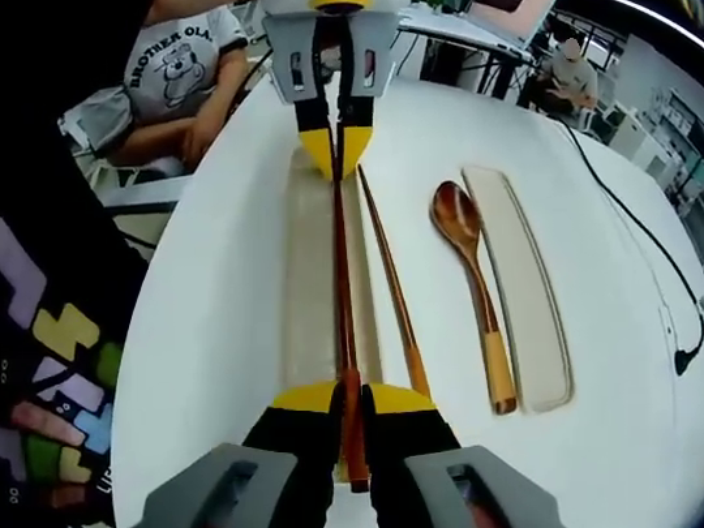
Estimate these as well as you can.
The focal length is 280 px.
Check which of the surface at (153, 361) and the surface at (202, 451) is farther from the camera. Reply in plain English.
The surface at (153, 361), it's more distant.
Which would the camera see as farther away: the surface at (548, 136) or the surface at (403, 329)? Reply in plain English.
I think the surface at (548, 136).
The surface at (529, 63) vs the surface at (274, 346): is the first one farther from the camera? Write 1 for yes and 0 for no.
1
I need the actual distance from the surface at (202, 451) to the surface at (153, 361), not the on-screen one. No need to be exact. Reply in plain English.
Straight line: 7 cm.
Estimate depth: the surface at (471, 415). No need to be exact. Reply in plain English.
Approximately 14 cm.
what is distance between the surface at (548, 136) and the surface at (529, 63)
No need to be exact. Reply in plain English.
About 14 cm.
how far the surface at (471, 415) from the surface at (403, 329)
No need to be exact. Reply in plain English.
Straight line: 7 cm.
